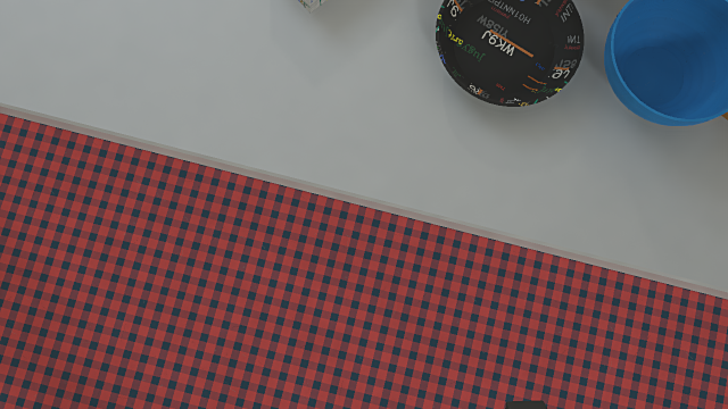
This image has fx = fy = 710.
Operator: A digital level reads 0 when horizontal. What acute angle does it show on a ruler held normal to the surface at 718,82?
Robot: Approx. 34°
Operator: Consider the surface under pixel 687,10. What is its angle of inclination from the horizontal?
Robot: Approx. 65°
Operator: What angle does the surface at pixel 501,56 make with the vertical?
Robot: Approx. 90°
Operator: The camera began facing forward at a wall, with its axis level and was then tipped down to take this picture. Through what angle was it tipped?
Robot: Approx. 80°
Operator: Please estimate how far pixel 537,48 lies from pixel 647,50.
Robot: Approx. 0.08 metres
